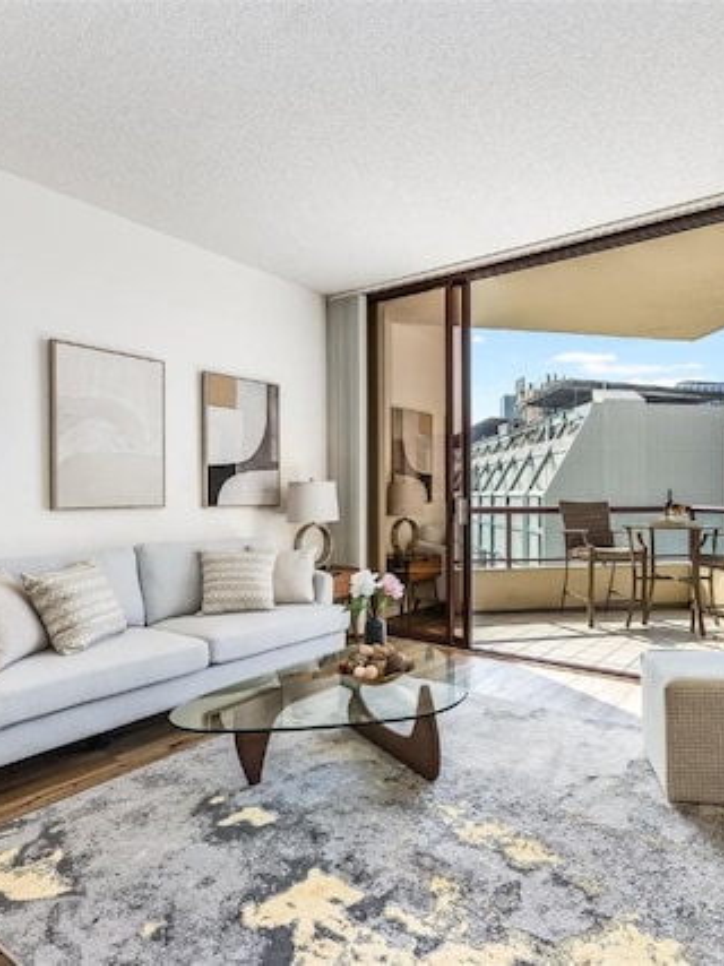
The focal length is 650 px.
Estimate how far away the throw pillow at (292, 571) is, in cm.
395.9
